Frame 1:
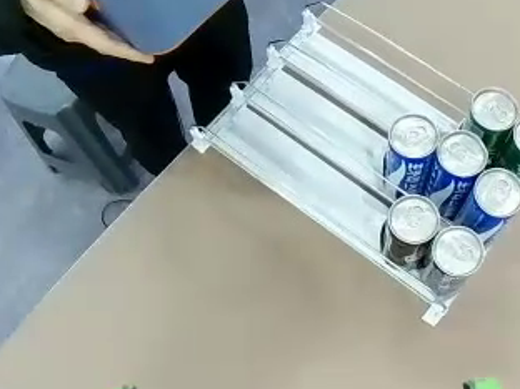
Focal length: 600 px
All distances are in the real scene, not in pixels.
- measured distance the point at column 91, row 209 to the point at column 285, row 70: 1.13 metres
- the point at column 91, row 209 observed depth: 1.76 metres
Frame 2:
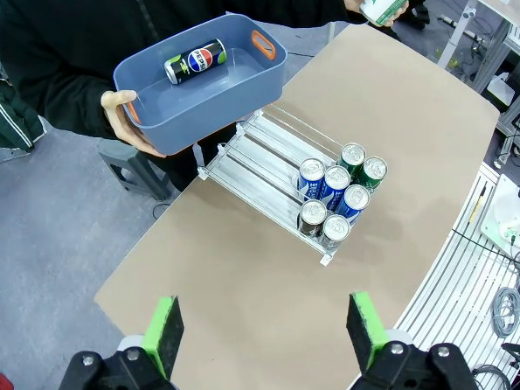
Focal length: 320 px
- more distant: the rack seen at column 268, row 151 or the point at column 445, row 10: The point at column 445, row 10
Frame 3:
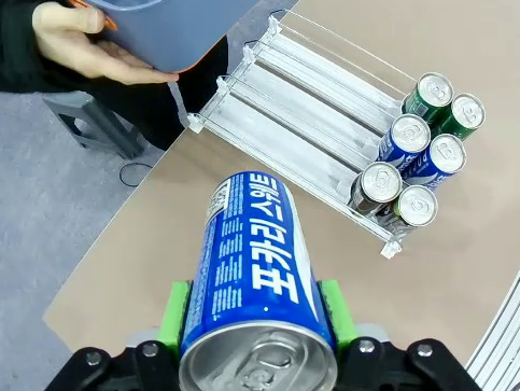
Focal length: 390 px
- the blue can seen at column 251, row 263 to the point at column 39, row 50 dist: 0.37 metres
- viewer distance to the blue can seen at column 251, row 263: 0.12 metres
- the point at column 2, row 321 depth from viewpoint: 1.42 metres
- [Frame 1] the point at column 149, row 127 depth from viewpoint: 1.08 metres
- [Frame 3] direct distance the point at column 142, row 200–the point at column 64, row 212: 1.14 metres
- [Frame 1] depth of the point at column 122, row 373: 0.68 metres
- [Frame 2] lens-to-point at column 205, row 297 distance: 0.68 metres
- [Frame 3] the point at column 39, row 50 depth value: 0.35 metres
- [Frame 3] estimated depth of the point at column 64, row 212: 1.53 metres
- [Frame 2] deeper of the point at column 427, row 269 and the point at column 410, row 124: The point at column 410, row 124
